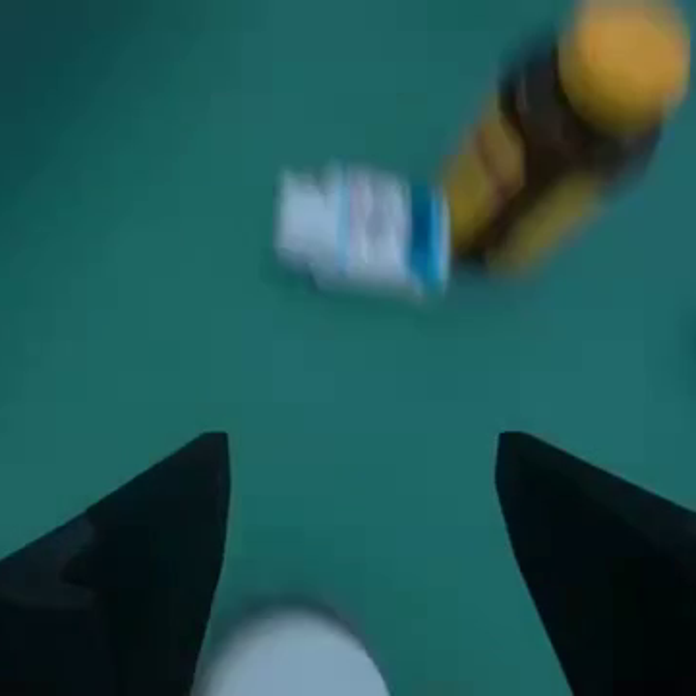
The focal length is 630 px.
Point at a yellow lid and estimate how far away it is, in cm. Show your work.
Position in the image: (623, 55)
Endpoints: (559, 67), (689, 67)
Apparent size = 689 − 559 = 130 px
Real size ≈ 4.6 cm
Depth = focal length × real size ÷ apparent size = 630 × 4.6 ÷ 130 = 22.3 cm
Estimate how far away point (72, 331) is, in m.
0.294
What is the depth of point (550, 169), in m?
0.249
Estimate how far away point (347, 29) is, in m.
0.372
